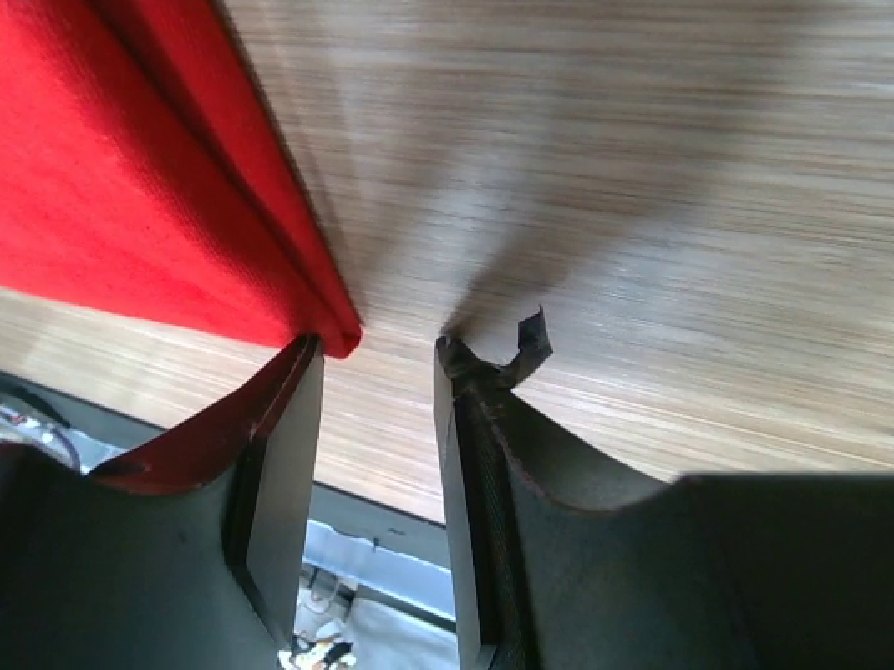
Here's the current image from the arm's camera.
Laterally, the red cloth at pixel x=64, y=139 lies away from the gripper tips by 5 centimeters to the left.
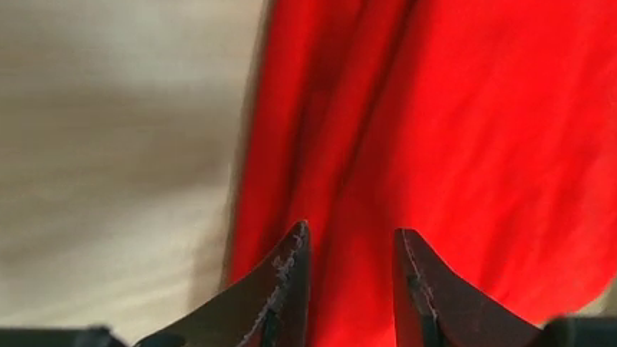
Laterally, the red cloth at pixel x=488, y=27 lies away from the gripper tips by 5 centimeters to the right.
